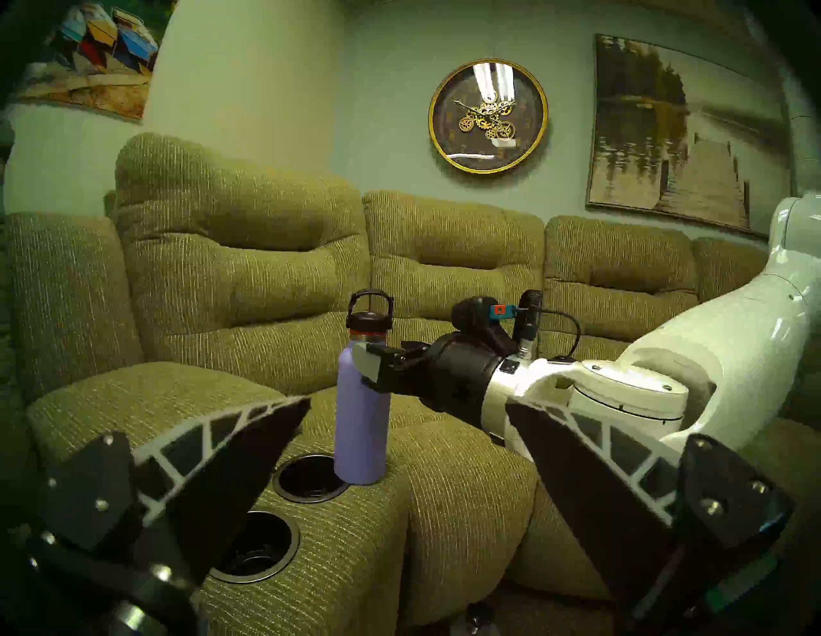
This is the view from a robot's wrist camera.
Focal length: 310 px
**Question:** If the wrist camera were aimed at the black cap at pixel [360, 321], which way should it pan to aim at the round clock, right or left?
**Answer:** right

**Question:** With fake shallow focus locked on the nearest part of the scene, which of the round clock or the black cap at pixel [360, 321] would look softer?
**Answer:** the round clock

**Question:** If the black cap at pixel [360, 321] and the round clock traded places, would the black cap at pixel [360, 321] then be on the left or right of the round clock in the photo?
**Answer:** right

**Question:** If pixels are streamed from the bottom row upward, does the black cap at pixel [360, 321] arrive before the round clock?
**Answer:** yes

